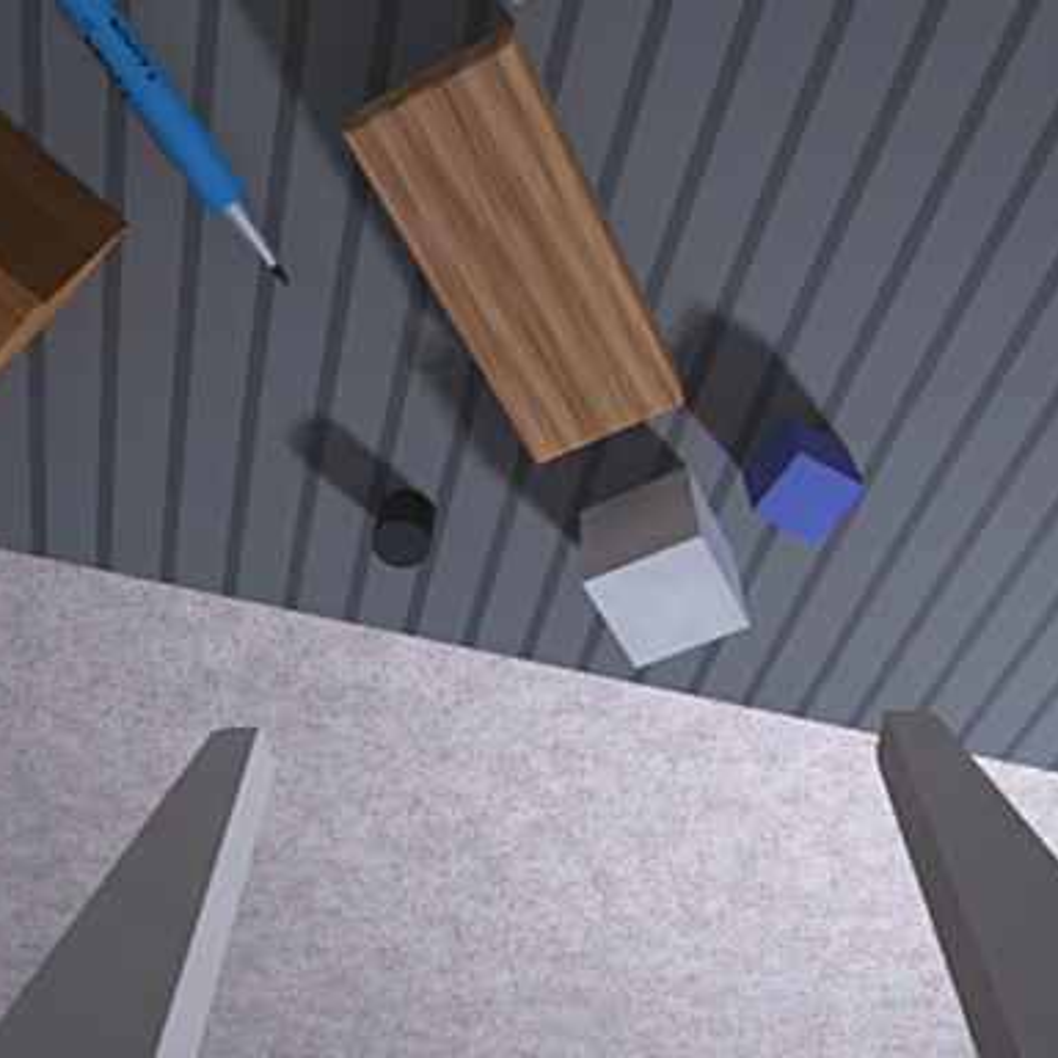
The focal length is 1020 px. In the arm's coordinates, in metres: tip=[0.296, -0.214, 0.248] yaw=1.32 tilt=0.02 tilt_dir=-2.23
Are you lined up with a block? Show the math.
Block: pixel (516, 243)
Where the gripper would land: (566, 249)
Error right in the image ~ -0.014 m
Error up in the image ~ 0.002 m
Image right, in the arm's axes = (cos(yaw), sin(yaw)) = (cos(1.32), sin(1.32)) = (0.248, 0.969)
Image up, in the arm's axes = (-sin(yaw), cos(yaw)) = (-0.969, 0.248)
Move = error right * image right + error up * image up = -0.014 * (0.248, 0.969) + 0.002 * (-0.969, 0.248) = (-0.005, -0.013) m
Goal = tip + move = (0.296, -0.214) + (-0.005, -0.013) = (0.291, -0.227) m
Length of the move = sqrt((-0.005)**2 + (-0.013)**2) = 0.014 m
Lined up (within 0.02 m)? 0.014 < 0.02, so yes
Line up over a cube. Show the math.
Cube: pixel (659, 568)
Where the gripper would land: (566, 249)
Error right in the image ~ 0.028 m
Error up in the image ~ -0.104 m
Image right, in the arm's axes = (cos(yaw), sin(yaw)) = (cos(1.32), sin(1.32)) = (0.248, 0.969)
Image up, in the arm's axes = (-sin(yaw), cos(yaw)) = (-0.969, 0.248)
Move = error right * image right + error up * image up = 0.028 * (0.248, 0.969) + (-0.104) * (-0.969, 0.248) = (0.108, 0.001) m
Goal = tip + move = (0.296, -0.214) + (0.108, 0.001) = (0.404, -0.213) m
Length of the move = sqrt(0.108**2 + 0.001**2) = 0.108 m
Already lined up (within 0.02 m)? 0.108 >= 0.02, so no
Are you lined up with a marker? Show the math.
Marker: pixel (169, 119)
Where the gripper would land: (566, 249)
Error right in the image ~ -0.111 m
Error up in the image ~ 0.035 m
Image right, in the arm's axes = (cos(yaw), sin(yaw)) = (cos(1.32), sin(1.32)) = (0.248, 0.969)
Image up, in the arm's axes = (-sin(yaw), cos(yaw)) = (-0.969, 0.248)
Move = error right * image right + error up * image up = -0.111 * (0.248, 0.969) + 0.035 * (-0.969, 0.248) = (-0.061, -0.099) m
Goal = tip + move = (0.296, -0.214) + (-0.061, -0.099) = (0.235, -0.313) m
Length of the move = sqrt((-0.061)**2 + (-0.099)**2) = 0.116 m
Lined up (within 0.02 m)? 0.116 >= 0.02, so no
